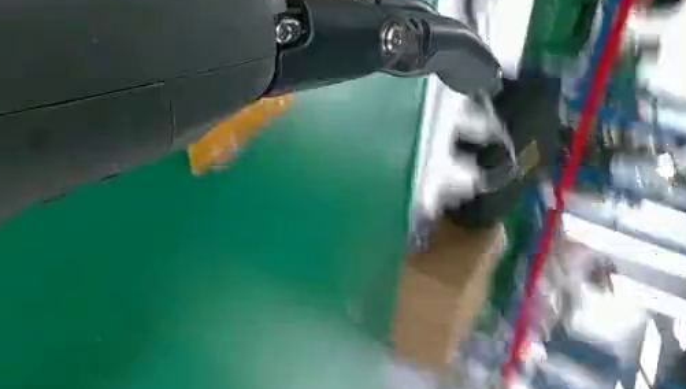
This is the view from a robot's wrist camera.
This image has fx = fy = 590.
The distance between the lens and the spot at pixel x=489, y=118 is 88.3 cm.
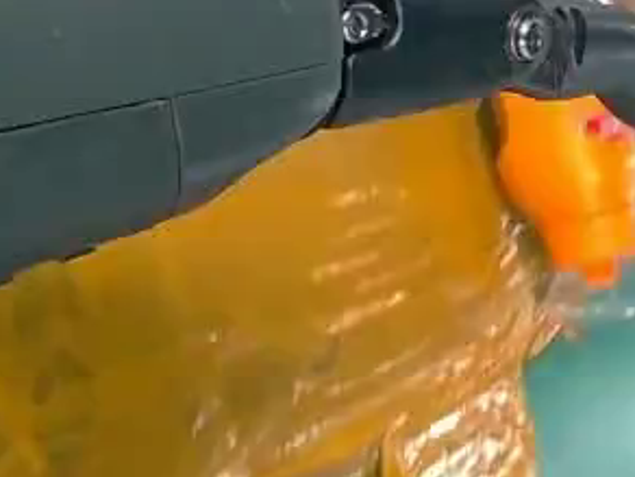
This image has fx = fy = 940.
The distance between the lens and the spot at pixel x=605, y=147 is 43.9 cm.
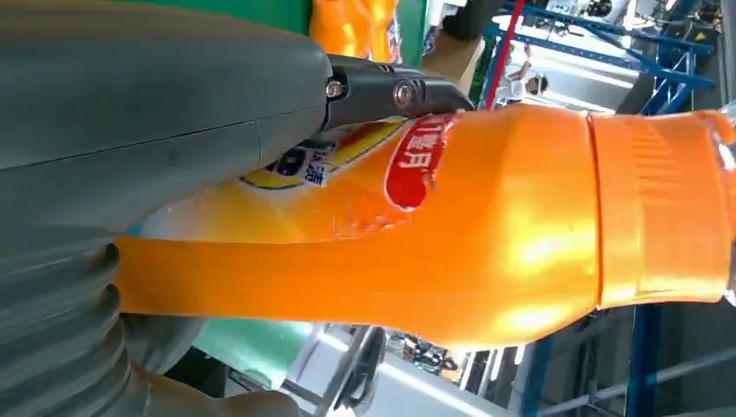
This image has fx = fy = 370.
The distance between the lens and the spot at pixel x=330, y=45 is 43.3 cm.
